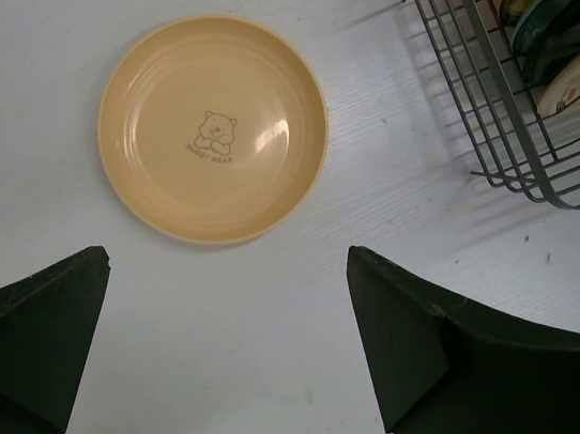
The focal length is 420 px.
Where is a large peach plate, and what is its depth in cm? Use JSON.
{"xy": [213, 129], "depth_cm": 38.2}
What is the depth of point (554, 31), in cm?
30.8
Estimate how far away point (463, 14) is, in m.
0.390
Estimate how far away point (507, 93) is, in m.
0.279
